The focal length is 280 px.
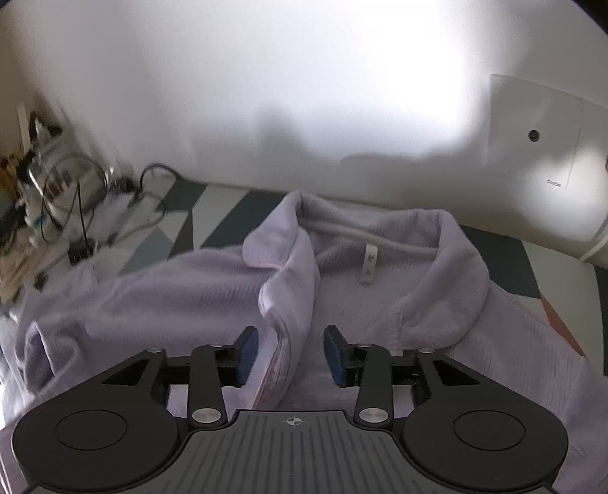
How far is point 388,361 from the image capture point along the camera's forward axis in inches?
3.20

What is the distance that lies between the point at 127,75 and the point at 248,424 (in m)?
0.389

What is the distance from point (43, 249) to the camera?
434 mm

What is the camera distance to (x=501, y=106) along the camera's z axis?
14.0 cm

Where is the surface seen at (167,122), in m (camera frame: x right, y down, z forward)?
(-0.151, -0.179, 0.307)

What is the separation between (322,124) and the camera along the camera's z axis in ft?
0.764

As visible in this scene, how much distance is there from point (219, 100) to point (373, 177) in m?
0.174

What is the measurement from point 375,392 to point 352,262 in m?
0.162

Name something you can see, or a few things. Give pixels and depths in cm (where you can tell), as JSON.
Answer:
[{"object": "white wall", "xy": [304, 95], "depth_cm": 21.7}, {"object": "collar", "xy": [448, 266]}]

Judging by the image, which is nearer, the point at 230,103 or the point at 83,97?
the point at 230,103

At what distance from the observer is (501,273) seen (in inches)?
7.87

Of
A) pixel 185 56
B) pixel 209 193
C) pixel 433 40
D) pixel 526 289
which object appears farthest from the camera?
pixel 209 193

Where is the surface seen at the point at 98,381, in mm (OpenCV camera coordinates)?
(-52, 32, 61)

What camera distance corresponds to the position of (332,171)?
0.269 metres

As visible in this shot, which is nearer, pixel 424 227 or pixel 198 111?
pixel 424 227

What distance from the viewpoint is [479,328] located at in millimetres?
154

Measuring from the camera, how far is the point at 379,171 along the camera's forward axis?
0.242 m

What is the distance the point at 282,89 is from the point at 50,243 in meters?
0.543
